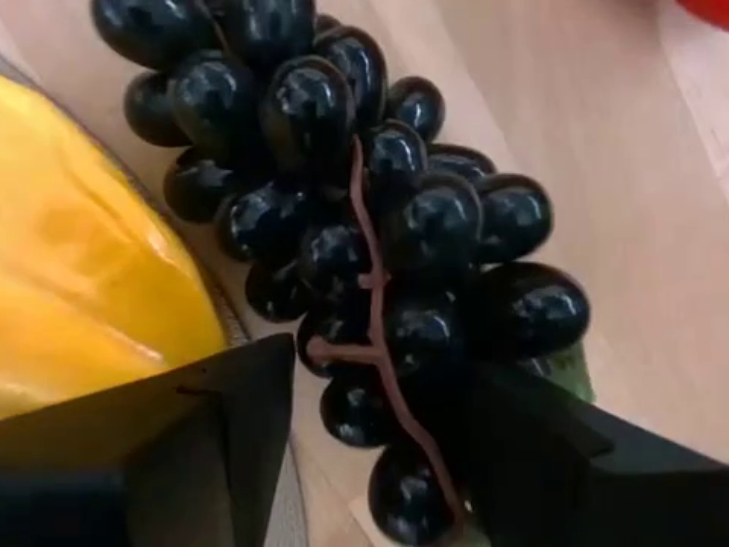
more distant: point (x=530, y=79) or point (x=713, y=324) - Point (x=713, y=324)
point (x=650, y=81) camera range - 13.1cm
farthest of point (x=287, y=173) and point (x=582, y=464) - Point (x=287, y=173)
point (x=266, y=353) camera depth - 8.7cm
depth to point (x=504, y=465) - 8.4cm
